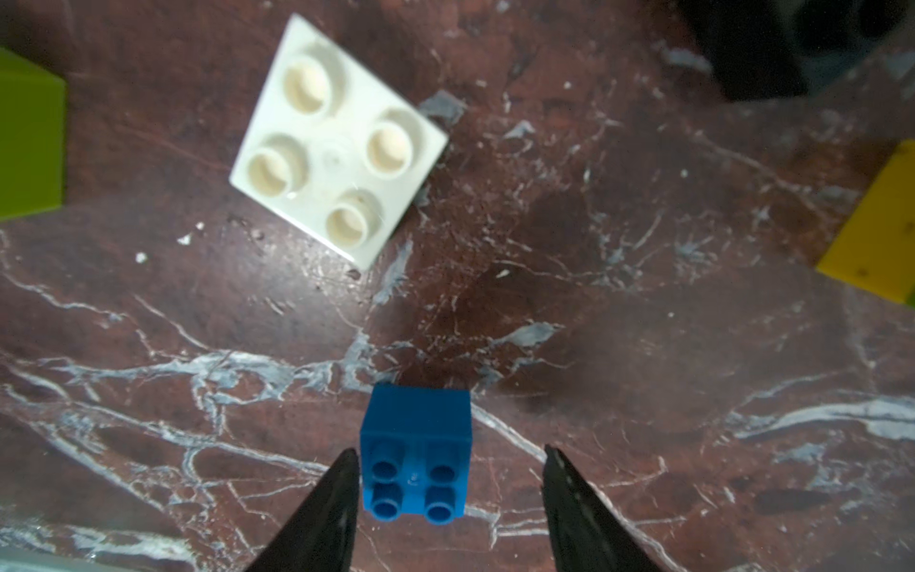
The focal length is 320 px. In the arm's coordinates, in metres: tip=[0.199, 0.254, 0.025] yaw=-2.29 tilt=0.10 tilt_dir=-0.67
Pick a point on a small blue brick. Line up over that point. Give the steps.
Small blue brick: at (415, 456)
Where the gripper would land: (452, 463)
Error right in the picture ~ -0.010 m
Error up in the picture ~ 0.005 m
Picture right, in the arm's axes = (cos(yaw), sin(yaw)) = (cos(-2.29), sin(-2.29)) = (-0.659, -0.752)
Picture up, in the arm's axes = (-sin(yaw), cos(yaw)) = (0.752, -0.659)
Move = error right * picture right + error up * picture up = -0.010 * (-0.659, -0.752) + 0.005 * (0.752, -0.659) = (0.010, 0.004) m
Target = tip + move = (0.199, 0.254) + (0.010, 0.004) = (0.209, 0.258) m
Length of the move = sqrt(0.010**2 + 0.004**2) = 0.011 m
Lined up before moving (within 0.02 m)? 0.011 < 0.02, so yes
